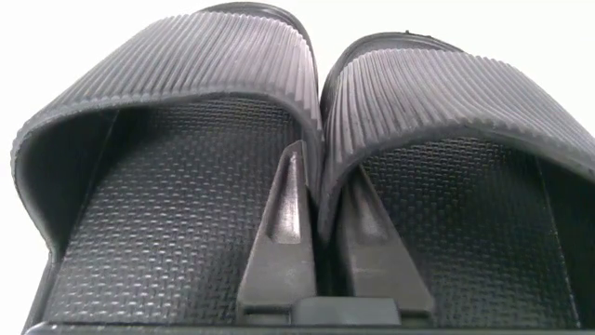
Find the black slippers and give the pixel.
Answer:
(186, 186)

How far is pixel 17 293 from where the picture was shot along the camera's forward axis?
0.497 ft

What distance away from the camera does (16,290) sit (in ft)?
0.499

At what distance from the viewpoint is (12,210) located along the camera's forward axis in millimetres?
177
